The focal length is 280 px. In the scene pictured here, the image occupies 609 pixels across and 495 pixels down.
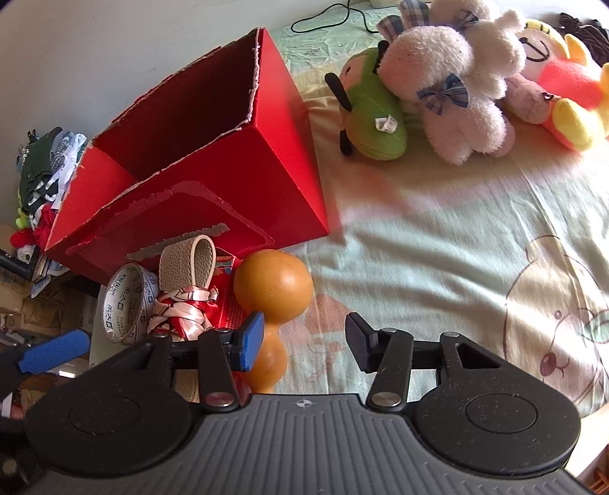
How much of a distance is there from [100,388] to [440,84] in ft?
0.813

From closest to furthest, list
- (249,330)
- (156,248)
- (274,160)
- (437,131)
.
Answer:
(249,330) < (274,160) < (437,131) < (156,248)

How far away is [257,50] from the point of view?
185 millimetres

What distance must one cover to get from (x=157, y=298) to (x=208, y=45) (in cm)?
65.8

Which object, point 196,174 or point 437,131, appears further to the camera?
point 437,131

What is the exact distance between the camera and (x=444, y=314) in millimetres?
177

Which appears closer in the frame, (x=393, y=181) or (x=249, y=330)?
(x=249, y=330)

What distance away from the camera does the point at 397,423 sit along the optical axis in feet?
0.157

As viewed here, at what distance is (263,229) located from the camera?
0.223 meters

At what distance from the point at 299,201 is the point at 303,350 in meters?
0.111

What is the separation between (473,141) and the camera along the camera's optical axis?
0.178 meters

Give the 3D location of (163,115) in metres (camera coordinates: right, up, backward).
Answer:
(-0.179, 0.165, -0.300)

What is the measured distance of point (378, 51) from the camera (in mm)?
206

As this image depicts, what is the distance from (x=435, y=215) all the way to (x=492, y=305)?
8.5 centimetres

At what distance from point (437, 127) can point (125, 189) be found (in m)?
0.413

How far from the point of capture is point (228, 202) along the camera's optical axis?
0.189 m

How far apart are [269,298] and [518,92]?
258 millimetres

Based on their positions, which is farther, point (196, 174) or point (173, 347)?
point (196, 174)

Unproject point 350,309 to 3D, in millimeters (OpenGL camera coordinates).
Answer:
(34, -47, -207)

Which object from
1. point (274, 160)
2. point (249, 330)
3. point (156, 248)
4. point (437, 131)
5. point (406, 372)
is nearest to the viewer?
point (406, 372)

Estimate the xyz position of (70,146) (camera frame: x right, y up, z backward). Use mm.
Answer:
(-681, 291, -576)

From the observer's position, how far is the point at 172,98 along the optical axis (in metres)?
0.281

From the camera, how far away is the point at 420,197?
0.221 meters
